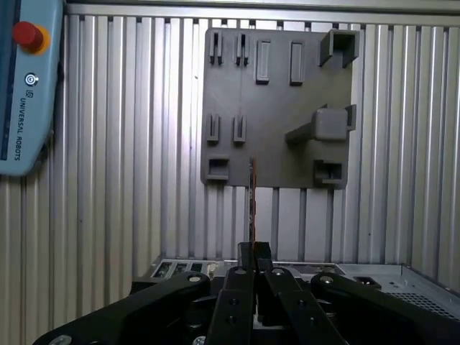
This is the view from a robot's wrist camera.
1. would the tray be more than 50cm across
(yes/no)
no
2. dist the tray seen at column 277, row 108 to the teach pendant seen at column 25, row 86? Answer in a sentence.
In the real scene, the tray and the teach pendant are separated by 32.4cm, point to point.
